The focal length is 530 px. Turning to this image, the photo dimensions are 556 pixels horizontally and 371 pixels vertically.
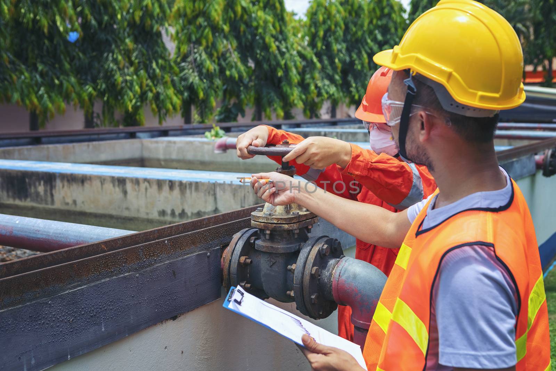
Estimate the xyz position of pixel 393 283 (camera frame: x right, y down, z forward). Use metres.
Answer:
(0.29, 0.24, 1.31)

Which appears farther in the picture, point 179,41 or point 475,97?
point 179,41

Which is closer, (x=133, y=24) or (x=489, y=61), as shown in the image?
(x=489, y=61)

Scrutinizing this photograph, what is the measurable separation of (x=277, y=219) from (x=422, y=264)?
0.80 meters

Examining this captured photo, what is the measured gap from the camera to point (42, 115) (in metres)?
12.7

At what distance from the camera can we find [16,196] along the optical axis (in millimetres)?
4191

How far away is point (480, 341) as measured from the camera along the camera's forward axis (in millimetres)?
928

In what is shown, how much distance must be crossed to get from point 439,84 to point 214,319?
1307mm

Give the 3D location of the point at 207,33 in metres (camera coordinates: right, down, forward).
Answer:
(-2.18, -4.67, 16.20)

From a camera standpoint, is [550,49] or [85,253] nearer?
[85,253]

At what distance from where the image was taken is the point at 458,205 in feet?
3.60

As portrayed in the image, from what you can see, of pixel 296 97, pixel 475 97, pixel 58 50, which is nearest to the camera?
pixel 475 97

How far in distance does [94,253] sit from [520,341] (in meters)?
1.22

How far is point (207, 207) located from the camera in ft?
11.2

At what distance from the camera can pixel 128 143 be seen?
754 centimetres

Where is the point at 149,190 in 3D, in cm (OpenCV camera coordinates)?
(-87, 3, 358)

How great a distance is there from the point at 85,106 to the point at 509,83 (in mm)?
13665

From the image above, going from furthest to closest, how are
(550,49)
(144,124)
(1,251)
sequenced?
(550,49), (144,124), (1,251)

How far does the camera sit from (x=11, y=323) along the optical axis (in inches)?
52.5

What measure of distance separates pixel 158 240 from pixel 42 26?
39.4 ft

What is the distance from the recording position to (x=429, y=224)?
115cm

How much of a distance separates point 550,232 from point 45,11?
1125 cm

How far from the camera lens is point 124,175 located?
3758mm
